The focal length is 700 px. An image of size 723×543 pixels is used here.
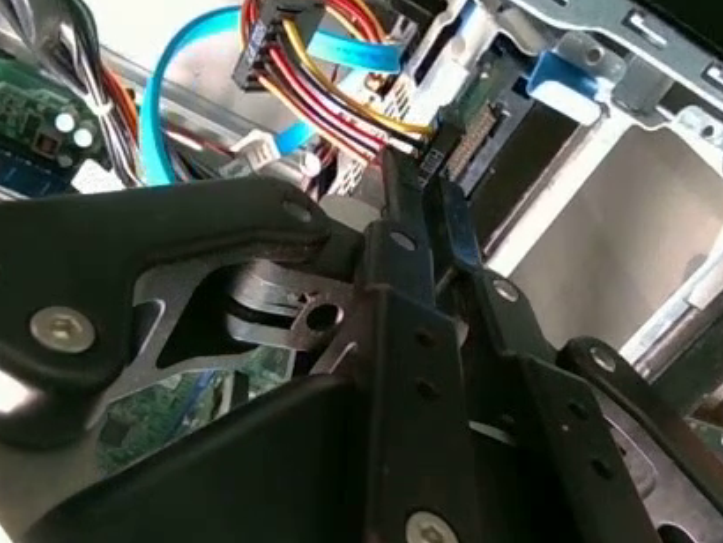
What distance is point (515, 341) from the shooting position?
4.50 inches

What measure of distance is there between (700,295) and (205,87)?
0.228 m

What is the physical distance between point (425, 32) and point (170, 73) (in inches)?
5.73

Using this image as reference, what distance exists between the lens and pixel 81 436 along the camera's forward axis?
0.073 metres

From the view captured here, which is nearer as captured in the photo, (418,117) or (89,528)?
(89,528)

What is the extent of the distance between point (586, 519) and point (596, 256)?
19.4 cm

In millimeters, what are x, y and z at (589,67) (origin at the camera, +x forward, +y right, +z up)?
(154, 51, 46)

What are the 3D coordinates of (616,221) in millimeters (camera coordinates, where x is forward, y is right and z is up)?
(255, 93, 18)

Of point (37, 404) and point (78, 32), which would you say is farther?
point (78, 32)

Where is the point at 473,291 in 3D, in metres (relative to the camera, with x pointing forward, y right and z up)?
(0.126, 0.020, -0.004)

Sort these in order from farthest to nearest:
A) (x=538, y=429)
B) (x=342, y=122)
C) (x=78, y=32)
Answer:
(x=78, y=32), (x=342, y=122), (x=538, y=429)

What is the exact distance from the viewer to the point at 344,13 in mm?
204

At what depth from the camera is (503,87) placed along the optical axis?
164 millimetres

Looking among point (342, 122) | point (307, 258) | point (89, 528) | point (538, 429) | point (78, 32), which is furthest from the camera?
point (78, 32)

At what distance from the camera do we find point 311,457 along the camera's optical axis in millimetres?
79

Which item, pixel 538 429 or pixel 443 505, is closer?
pixel 443 505

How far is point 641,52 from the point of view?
0.144m

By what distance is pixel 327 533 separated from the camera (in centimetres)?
7.1

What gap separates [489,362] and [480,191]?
0.076m

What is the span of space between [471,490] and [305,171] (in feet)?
0.643

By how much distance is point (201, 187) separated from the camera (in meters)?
0.105

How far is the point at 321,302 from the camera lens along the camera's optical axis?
0.117 meters

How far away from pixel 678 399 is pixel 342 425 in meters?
0.138
